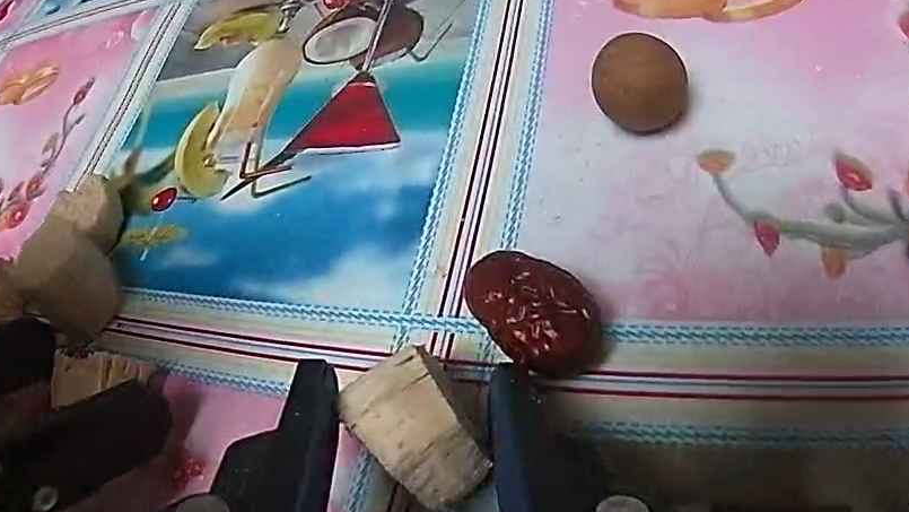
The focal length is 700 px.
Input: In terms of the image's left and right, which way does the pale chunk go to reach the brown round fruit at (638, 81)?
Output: Right
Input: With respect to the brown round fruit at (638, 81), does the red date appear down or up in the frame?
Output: Down
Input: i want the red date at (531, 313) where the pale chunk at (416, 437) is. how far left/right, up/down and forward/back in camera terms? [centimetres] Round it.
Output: 2 cm to the left, 2 cm down, 1 cm back
